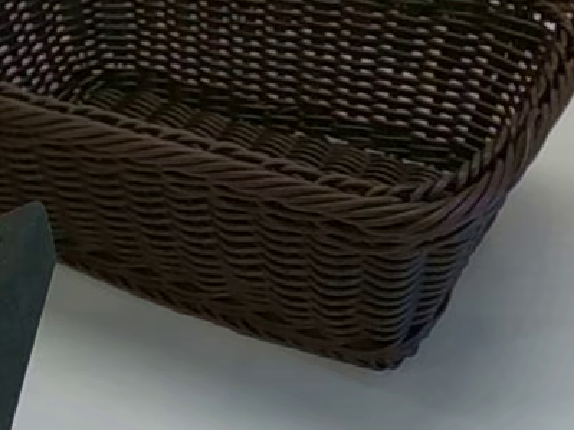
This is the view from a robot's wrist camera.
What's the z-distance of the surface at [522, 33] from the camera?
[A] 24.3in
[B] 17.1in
B
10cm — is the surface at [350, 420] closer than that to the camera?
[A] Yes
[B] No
B
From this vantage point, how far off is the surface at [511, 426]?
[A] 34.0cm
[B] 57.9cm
A
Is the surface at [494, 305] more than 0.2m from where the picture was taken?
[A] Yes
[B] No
A
